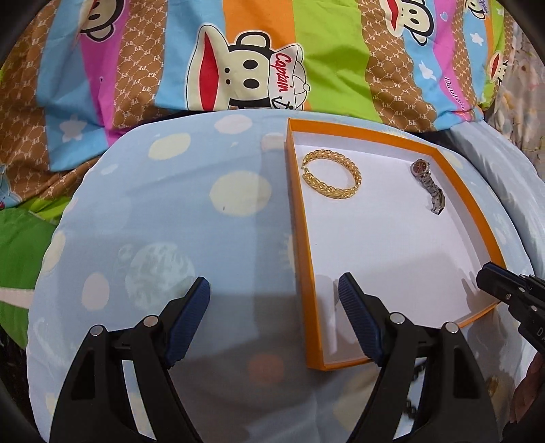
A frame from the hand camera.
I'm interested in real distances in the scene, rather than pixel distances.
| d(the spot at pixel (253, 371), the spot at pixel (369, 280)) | 3.6 inches. |
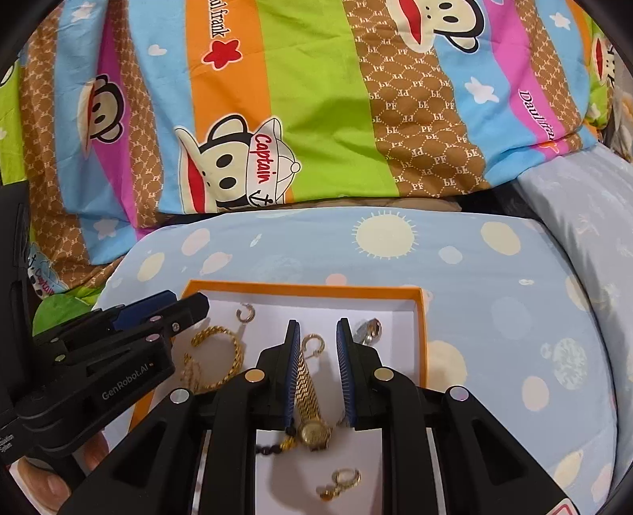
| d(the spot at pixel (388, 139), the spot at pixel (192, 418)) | 14.7 inches. |
